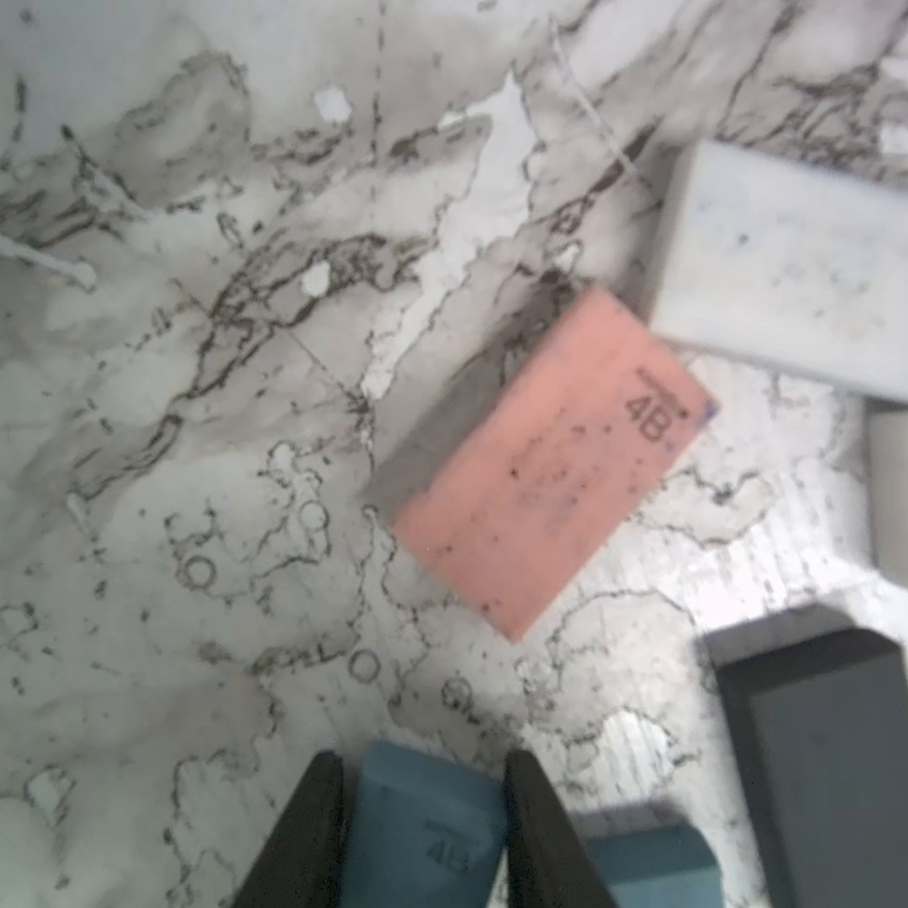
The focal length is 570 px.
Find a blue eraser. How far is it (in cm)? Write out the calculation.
Pixel: (431, 811)
Edges: (346, 847), (494, 875)
Size in pixels = √((494 - 346)² + (875 - 847)²) = 151 px
Actual size ≈ 2.0 cm
Depth = focal length · actual size / size in pixels = 570 · 2.0 / 151 = 7.5 cm
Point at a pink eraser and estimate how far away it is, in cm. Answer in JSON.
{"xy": [602, 409], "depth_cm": 7.5}
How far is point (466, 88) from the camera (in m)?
0.074
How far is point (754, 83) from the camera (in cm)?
7.4
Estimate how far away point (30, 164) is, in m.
0.075
